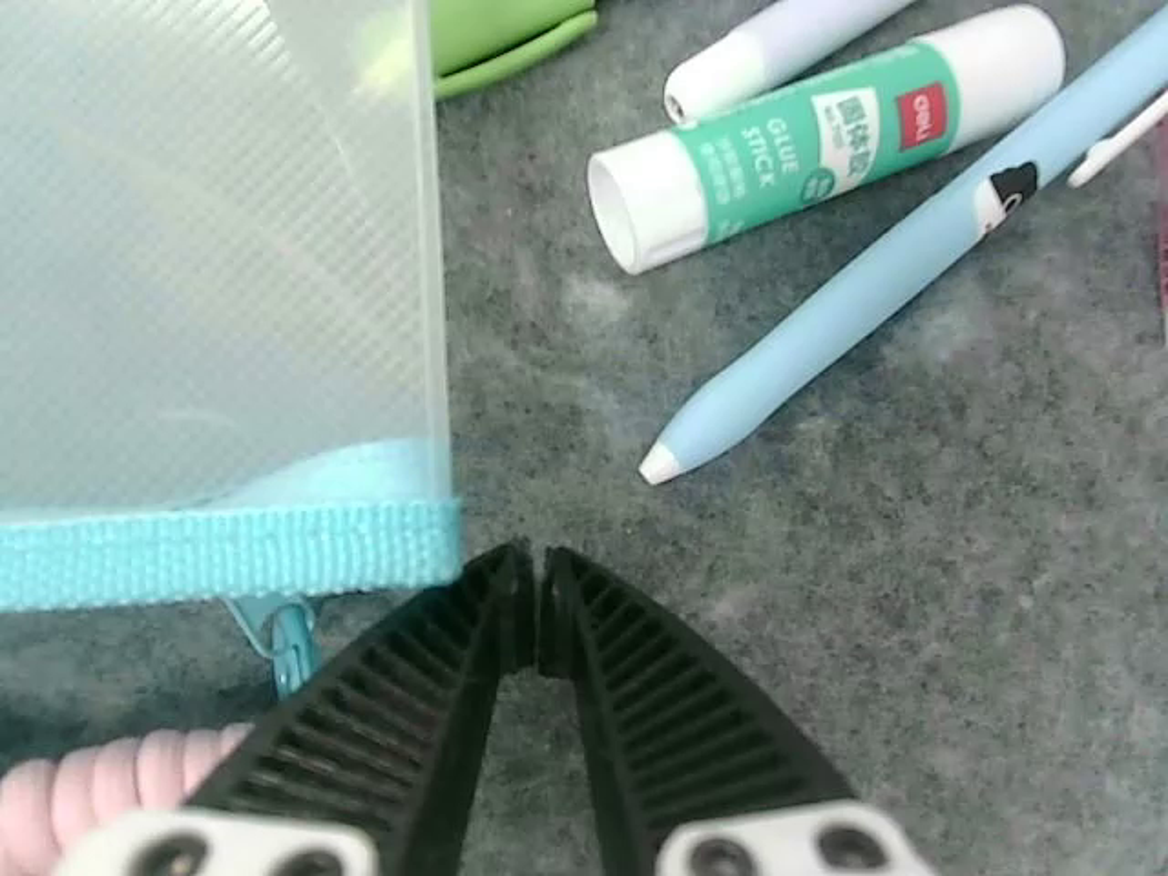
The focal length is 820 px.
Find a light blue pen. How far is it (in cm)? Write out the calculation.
Position in the image: (946, 227)
Opposite edges: (895, 228), (935, 277)
Size in the image = sqrt((935 - 895)^2 + (277 - 228)^2) = 63 px
Physical size: about 1.2 cm
Distance = focal length * physical size / size in the image = 820 * 1.2 / 63 = 15.6 cm
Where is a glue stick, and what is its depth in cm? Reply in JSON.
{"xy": [687, 187], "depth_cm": 13.9}
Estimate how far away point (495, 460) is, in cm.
13.8
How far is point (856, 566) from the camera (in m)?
0.145
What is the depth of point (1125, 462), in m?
0.155
